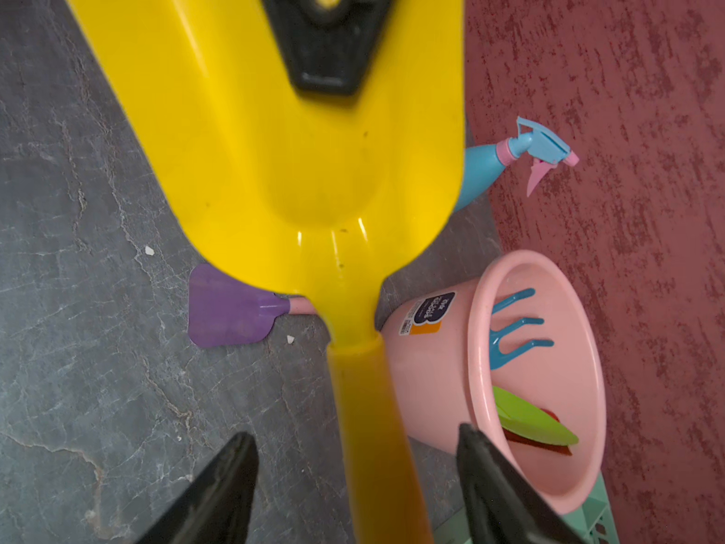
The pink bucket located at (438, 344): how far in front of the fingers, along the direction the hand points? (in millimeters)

172mm

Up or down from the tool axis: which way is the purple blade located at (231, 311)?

down

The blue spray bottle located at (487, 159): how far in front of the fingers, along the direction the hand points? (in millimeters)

378mm

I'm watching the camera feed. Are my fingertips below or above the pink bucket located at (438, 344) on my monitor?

below

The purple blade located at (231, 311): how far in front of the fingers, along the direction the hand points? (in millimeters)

197mm

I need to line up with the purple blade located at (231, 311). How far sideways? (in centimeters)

left 12.4cm

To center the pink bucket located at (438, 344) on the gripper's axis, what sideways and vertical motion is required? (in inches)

right 3.1in, down 3.9in

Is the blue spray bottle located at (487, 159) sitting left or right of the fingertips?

right

